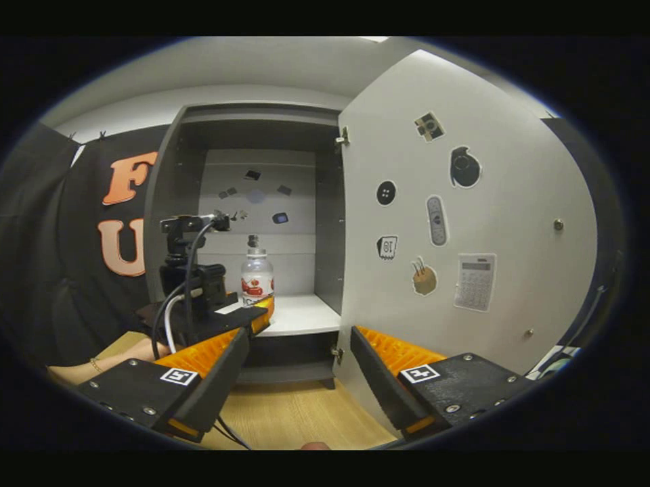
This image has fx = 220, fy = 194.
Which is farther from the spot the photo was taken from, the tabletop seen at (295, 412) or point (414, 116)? tabletop seen at (295, 412)
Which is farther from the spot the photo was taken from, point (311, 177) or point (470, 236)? point (311, 177)
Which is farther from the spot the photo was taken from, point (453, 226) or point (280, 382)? point (280, 382)
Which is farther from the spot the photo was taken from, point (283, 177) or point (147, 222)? point (283, 177)
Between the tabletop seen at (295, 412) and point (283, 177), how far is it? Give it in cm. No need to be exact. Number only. 82
